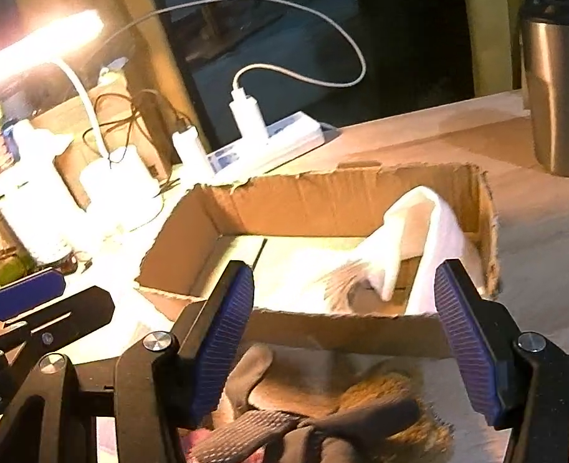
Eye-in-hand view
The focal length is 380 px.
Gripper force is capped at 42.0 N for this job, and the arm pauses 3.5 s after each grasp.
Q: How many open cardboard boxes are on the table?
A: There is one open cardboard box on the table.
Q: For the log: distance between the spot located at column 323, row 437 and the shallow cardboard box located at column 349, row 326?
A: 2.6 inches
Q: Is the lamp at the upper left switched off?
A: No, it's lit.
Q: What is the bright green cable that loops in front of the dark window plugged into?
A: The looping cable is actually white, not green, and it runs to a white plug on a white power strip.
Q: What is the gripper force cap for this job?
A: The gripper force is capped at 42.0 N.
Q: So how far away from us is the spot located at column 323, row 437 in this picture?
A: 7.1 inches
